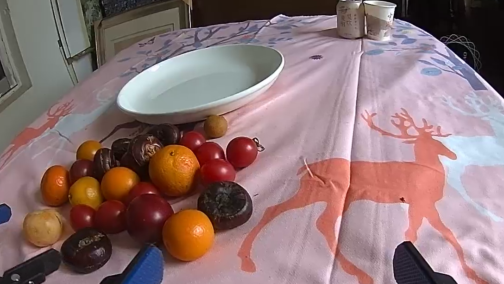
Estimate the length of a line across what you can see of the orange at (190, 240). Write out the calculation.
Physical size ≈ 3.4 cm
Endpoints: (177, 212), (198, 258)
Size in pixels = √((198 − 177)² + (258 − 212)²) = 51 px
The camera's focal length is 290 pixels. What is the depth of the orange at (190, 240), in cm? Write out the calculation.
Depth = focal length × physical size ÷ size in pixels = 290 × 3.4 ÷ 51 = 19.3 cm
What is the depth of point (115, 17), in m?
1.283
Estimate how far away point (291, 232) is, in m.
0.203
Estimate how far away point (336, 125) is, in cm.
31.3
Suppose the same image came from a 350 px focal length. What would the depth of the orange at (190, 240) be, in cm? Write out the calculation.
Depth = focal length × physical size ÷ size in pixels = 350 × 3.4 ÷ 51 = 23.3 cm
